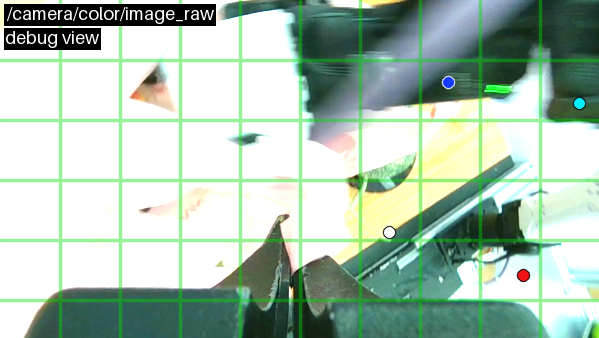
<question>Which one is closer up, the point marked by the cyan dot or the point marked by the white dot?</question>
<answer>Should be the point marked by the cyan dot.</answer>
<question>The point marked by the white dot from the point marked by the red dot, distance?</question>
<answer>The distance is about 38.2 cm.</answer>
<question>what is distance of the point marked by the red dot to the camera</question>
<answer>72.7 cm, roughly.</answer>
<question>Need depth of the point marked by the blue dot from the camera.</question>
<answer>It's 17.9 cm away.</answer>
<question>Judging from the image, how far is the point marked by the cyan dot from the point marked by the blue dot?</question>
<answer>Just about 5.4 cm.</answer>
